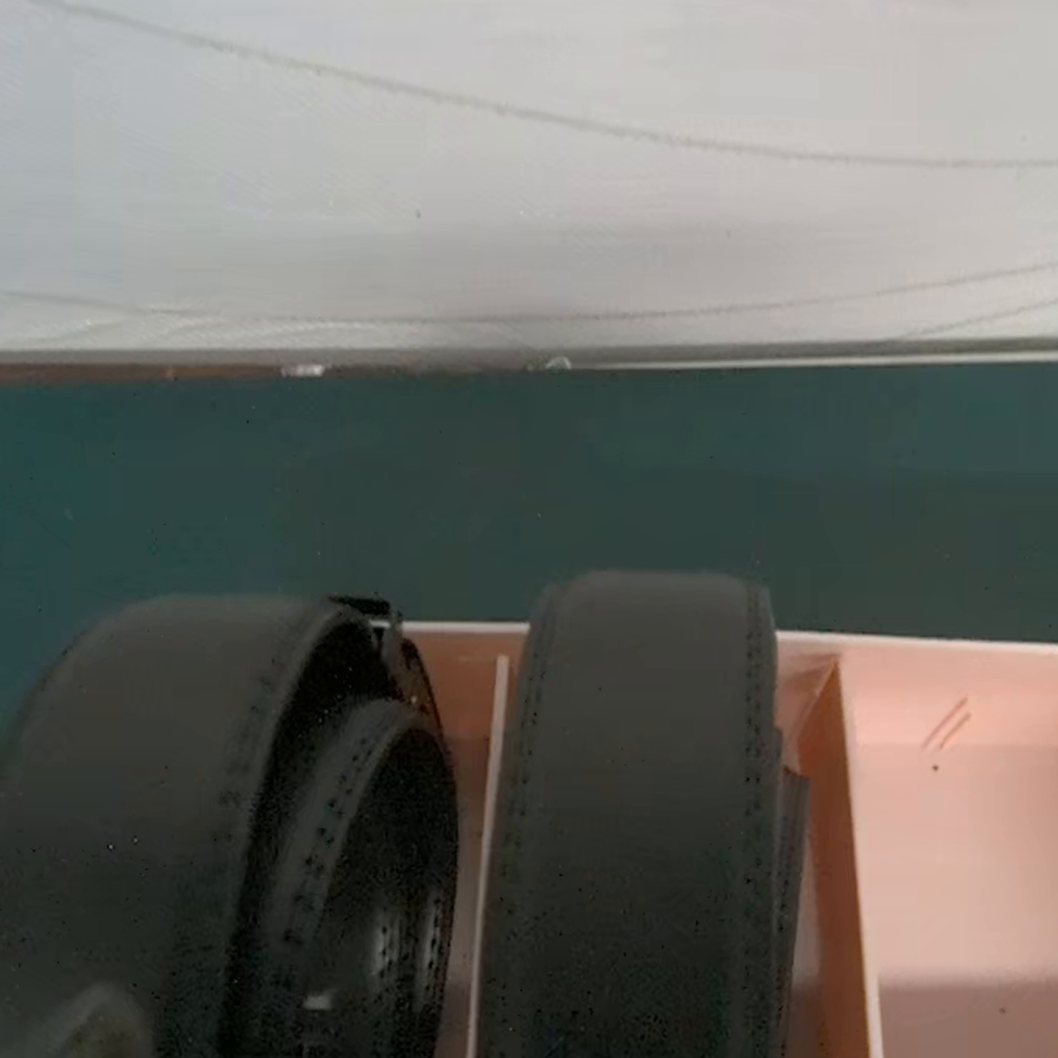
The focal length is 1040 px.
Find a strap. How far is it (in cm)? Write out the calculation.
Location: (654, 811)
Endpoints: (480, 993), (784, 1015)
Apparent size = √((784 − 480)² + (1015 − 993)²) = 305 px
True size ≈ 3.6 cm
Depth = focal length × true size ÷ apparent size = 1040 × 3.6 ÷ 305 = 12.3 cm
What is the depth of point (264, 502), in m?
0.30
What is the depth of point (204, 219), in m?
0.30
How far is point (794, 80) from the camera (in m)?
0.27
